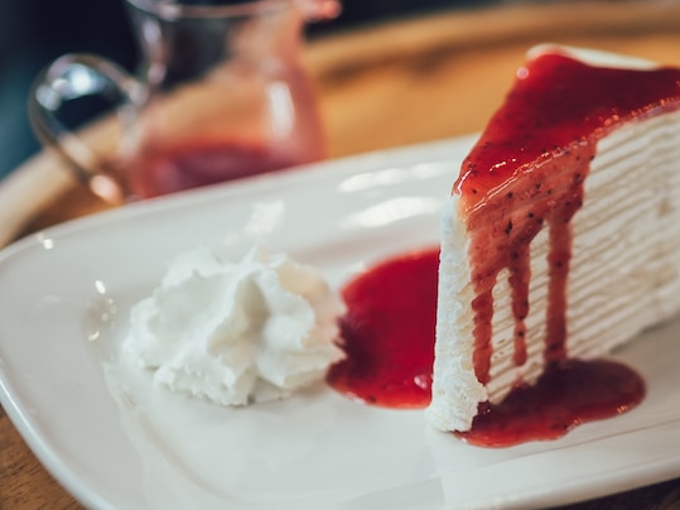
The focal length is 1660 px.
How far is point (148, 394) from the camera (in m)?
0.399
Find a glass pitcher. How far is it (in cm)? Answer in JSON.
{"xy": [198, 75], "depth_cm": 49.6}
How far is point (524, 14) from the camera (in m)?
0.620
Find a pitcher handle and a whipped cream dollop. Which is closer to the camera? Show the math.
Pitcher handle: pixel (77, 87), depth ≈ 49.0 cm
Whipped cream dollop: pixel (236, 327), depth ≈ 40.2 cm
Comparison: 40.2 < 49.0
Closer: whipped cream dollop
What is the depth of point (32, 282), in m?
0.427
